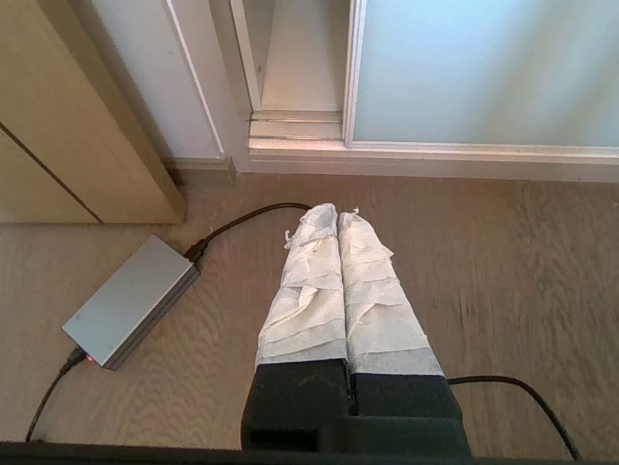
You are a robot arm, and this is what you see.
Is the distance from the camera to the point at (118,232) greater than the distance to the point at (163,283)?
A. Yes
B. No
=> A
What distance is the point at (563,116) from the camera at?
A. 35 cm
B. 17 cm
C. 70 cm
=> C
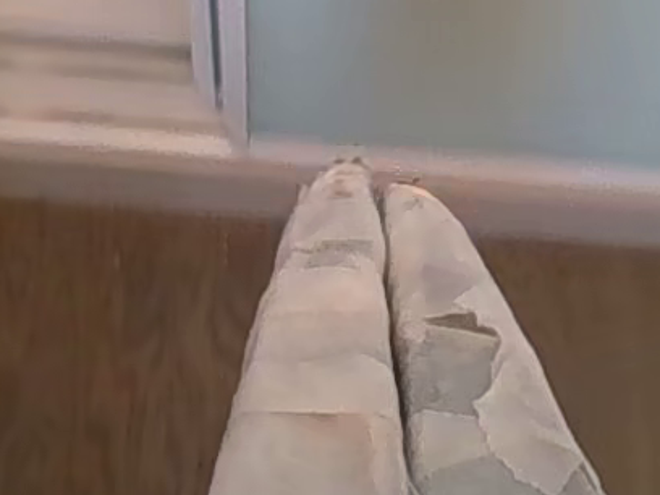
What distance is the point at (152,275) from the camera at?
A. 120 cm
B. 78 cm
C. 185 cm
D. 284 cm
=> B
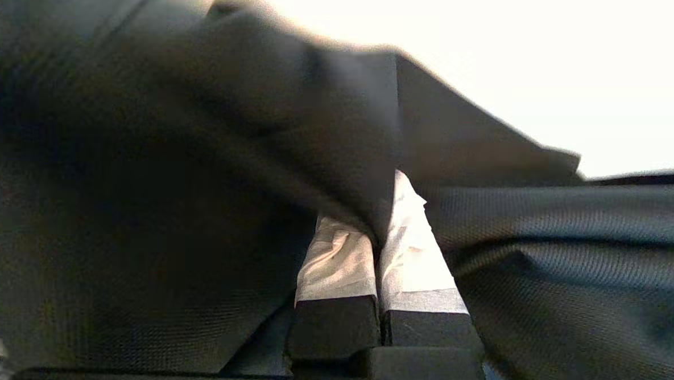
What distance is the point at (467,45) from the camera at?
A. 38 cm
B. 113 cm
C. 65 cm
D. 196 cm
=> A
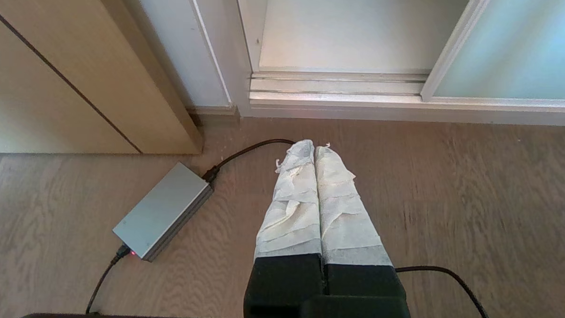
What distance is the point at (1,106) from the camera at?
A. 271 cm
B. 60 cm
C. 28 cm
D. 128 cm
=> B
